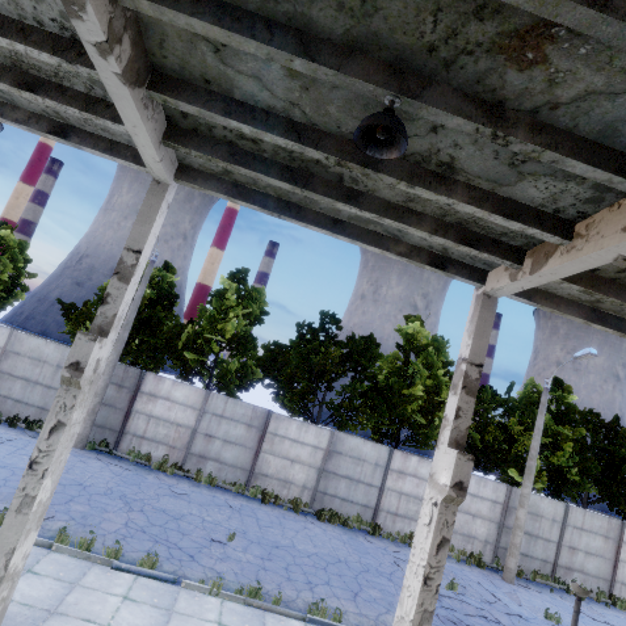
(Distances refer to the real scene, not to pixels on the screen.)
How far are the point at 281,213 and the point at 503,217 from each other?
348 cm

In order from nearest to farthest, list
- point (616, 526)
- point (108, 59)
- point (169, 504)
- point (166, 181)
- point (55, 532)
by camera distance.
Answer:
point (108, 59) < point (166, 181) < point (55, 532) < point (169, 504) < point (616, 526)

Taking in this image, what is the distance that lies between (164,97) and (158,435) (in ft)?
54.8

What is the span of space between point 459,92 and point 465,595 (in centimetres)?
1675

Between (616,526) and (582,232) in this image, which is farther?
(616,526)

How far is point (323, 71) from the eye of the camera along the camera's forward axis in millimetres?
4039

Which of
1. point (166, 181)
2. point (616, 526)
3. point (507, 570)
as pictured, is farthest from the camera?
point (616, 526)

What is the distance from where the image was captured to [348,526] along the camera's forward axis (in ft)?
60.6

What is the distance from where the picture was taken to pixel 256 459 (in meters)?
19.1

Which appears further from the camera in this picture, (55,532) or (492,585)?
(492,585)

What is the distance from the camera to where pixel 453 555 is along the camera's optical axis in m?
18.9

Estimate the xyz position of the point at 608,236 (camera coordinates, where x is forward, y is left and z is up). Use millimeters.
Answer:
(4900, -3400, 878)

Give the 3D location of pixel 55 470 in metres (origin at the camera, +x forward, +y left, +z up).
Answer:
(6.18, 3.82, -2.34)

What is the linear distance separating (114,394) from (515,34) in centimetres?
1942

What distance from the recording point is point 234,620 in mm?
9014

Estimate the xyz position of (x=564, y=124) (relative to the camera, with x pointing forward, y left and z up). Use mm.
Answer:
(4180, -2484, 1867)

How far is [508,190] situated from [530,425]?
23572mm

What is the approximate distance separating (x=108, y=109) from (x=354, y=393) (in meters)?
20.5

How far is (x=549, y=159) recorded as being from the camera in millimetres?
4286

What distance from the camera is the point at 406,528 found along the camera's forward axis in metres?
19.7

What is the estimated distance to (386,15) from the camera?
3.64 m

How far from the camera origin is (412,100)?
13.3ft

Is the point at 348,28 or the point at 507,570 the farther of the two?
the point at 507,570
